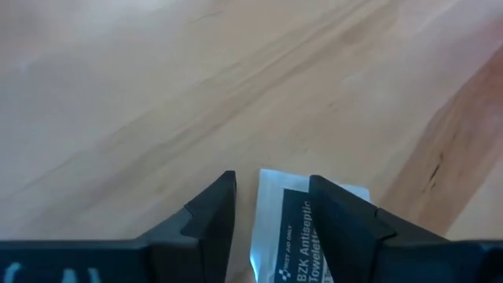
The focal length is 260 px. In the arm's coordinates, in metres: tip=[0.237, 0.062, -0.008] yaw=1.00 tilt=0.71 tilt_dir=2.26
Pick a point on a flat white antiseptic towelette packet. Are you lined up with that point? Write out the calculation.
Flat white antiseptic towelette packet: at (302, 228)
Spot straight below the gripper: (277, 188)
Error right in the picture ≈ 0.006 m
Error up in the picture ≈ -0.016 m
Picture right, in the arm's axes = (cos(yaw), sin(yaw)) = (cos(1.00), sin(1.00)) = (0.540, 0.841)
Picture up, in the arm's axes = (-sin(yaw), cos(yaw)) = (-0.841, 0.540)
Move = error right × picture right + error up × picture up = 0.006 × (0.540, 0.841) + (-0.016) × (-0.841, 0.540) = (0.017, -0.004) m
Goal = tip + move = (0.237, 0.062) + (0.017, -0.004) = (0.254, 0.058) m
Length of the move = √(0.017² + (-0.004)²) = 0.017 m
Lined up (within 0.02 m)? 0.017 < 0.02, so yes
